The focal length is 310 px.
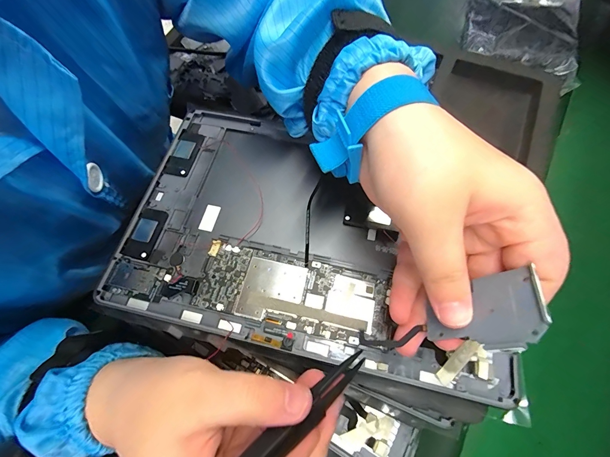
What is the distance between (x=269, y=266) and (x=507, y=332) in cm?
13.3

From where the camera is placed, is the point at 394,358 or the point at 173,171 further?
the point at 173,171

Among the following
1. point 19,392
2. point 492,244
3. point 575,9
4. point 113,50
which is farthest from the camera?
point 575,9

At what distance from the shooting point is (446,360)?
0.583ft

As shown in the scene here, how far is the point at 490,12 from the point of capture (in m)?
0.431

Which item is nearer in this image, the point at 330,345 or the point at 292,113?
the point at 330,345

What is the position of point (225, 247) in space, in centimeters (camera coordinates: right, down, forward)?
(-5.4, 1.3, 21.1)

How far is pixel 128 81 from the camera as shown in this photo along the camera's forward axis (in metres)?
0.232

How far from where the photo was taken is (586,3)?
430 mm

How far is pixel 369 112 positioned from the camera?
0.493 feet

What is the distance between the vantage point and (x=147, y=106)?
0.260 m

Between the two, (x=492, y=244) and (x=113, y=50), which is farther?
(x=113, y=50)

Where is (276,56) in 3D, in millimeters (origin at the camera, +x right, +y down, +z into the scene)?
(-17, -104, 186)

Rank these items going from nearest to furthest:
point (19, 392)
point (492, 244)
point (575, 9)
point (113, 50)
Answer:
point (492, 244)
point (19, 392)
point (113, 50)
point (575, 9)

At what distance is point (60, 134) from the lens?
16.7 cm

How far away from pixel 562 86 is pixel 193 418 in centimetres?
51.7

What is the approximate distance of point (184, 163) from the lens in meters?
0.242

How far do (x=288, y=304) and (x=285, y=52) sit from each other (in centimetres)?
15.3

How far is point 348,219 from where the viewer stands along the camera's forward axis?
216 millimetres

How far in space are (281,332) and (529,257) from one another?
0.132 meters

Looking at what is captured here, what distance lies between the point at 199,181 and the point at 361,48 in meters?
0.147

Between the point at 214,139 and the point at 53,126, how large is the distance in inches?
4.26

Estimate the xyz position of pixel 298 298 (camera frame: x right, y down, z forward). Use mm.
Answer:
(-4, 44, 195)
